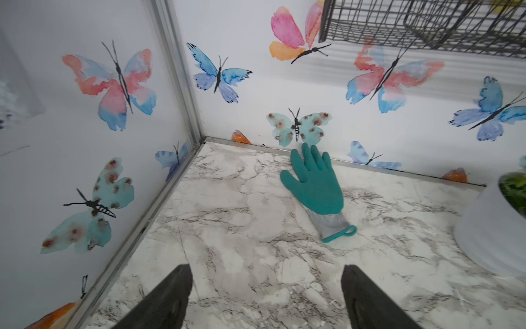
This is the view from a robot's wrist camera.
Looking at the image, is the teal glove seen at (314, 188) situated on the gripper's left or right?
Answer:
I'd say right.
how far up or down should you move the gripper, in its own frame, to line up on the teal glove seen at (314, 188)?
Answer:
It's 0.118 m down in the gripper's frame.
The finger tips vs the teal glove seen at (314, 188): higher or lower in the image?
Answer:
In the image, the finger tips appear lower than the teal glove seen at (314, 188).
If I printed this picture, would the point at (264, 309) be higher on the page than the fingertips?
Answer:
No.
